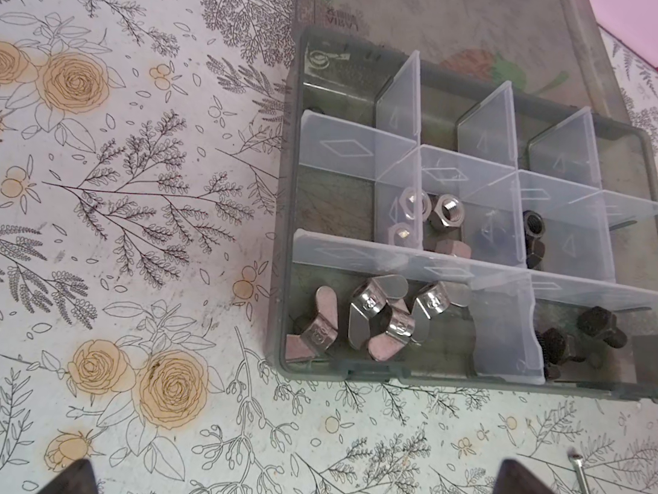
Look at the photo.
The left/right gap between the gripper fingers and the stubby silver screw at (573, 456) measures 19.3 centimetres right.
The fingertips would draw level with the stubby silver screw at (573, 456) after a forward move of 13.0 centimetres.
